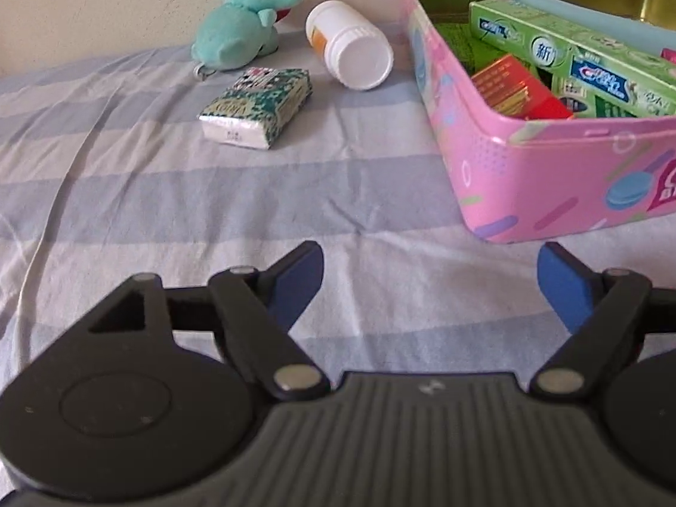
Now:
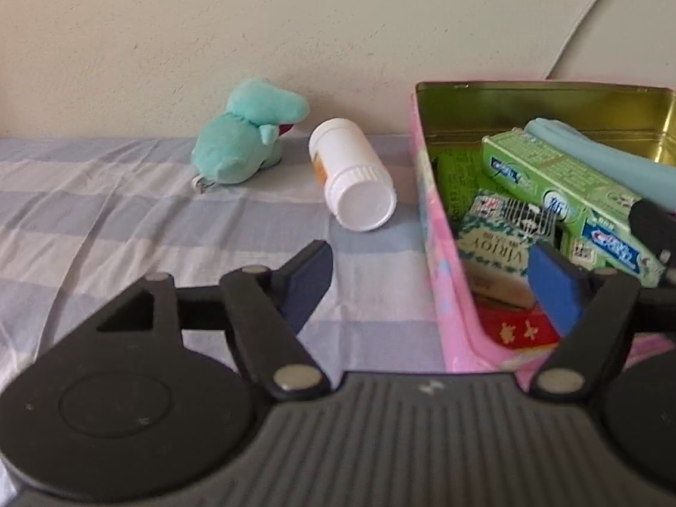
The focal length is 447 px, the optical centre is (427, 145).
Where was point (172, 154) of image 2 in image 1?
[172, 57]
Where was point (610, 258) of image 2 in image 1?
[599, 91]
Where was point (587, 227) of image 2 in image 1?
[575, 65]
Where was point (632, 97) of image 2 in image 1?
out of view
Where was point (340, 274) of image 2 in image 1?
[344, 124]
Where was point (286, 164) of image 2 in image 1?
[284, 50]
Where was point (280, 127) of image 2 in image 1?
[278, 12]
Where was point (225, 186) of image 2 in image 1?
[226, 72]
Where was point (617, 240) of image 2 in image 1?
[604, 72]
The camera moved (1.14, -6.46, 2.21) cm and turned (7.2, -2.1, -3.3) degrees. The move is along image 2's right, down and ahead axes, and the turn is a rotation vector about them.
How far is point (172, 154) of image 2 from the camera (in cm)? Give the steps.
Match in image 1: (172, 57)
Lens distortion: too large to triangulate
Depth ≈ 40.5 cm
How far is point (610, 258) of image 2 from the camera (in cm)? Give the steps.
Match in image 1: (599, 91)
Lens distortion: too large to triangulate
Depth ≈ 25.8 cm
